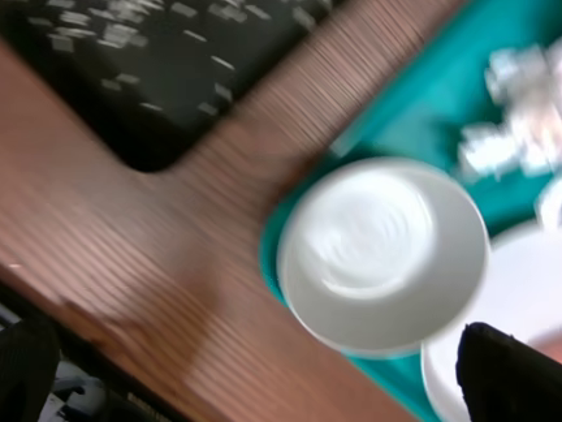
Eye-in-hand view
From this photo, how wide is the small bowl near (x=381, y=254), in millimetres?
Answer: About 122 mm.
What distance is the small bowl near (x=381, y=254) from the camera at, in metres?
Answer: Roughly 0.281 m from the viewpoint.
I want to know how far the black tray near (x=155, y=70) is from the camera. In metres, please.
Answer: It's roughly 0.257 m from the lens.
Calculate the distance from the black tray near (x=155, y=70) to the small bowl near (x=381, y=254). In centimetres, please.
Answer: approx 18.7 cm
